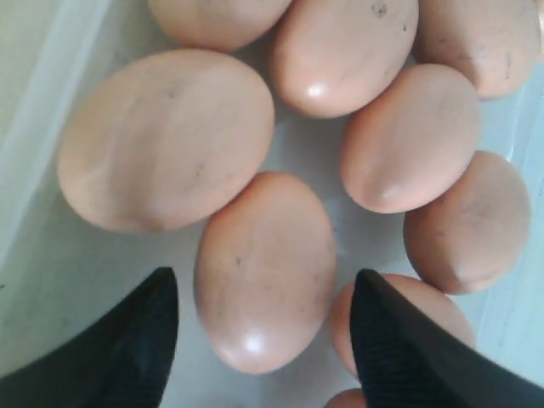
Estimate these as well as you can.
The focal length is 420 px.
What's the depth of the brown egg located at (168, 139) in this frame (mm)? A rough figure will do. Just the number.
92

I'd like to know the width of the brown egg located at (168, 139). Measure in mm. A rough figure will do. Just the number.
55

